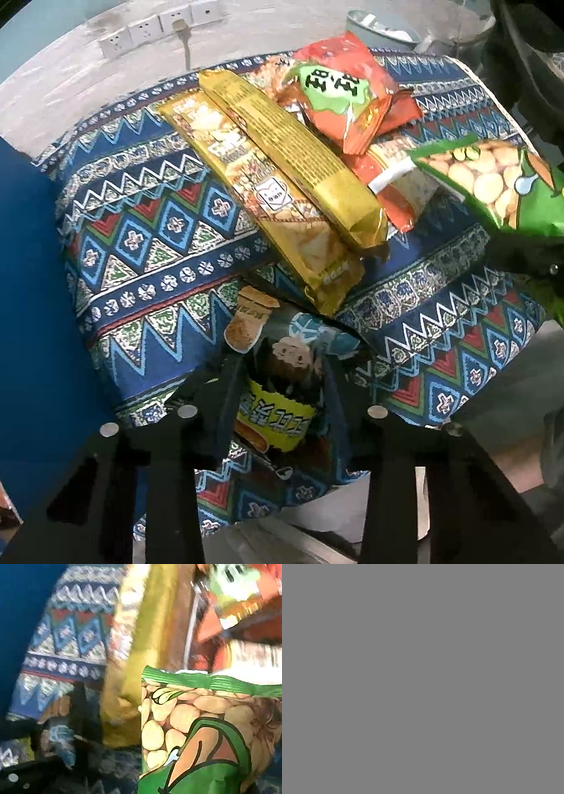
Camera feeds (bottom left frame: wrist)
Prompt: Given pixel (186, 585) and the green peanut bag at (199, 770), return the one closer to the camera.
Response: green peanut bag at (199, 770)

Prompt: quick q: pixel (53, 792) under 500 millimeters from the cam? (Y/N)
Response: Y

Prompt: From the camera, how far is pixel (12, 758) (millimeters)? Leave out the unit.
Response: 249

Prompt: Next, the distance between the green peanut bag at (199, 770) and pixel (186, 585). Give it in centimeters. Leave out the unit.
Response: 18.0

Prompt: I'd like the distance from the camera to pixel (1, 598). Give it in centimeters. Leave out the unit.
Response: 26.8

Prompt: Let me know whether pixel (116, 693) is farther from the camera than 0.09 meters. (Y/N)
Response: Y

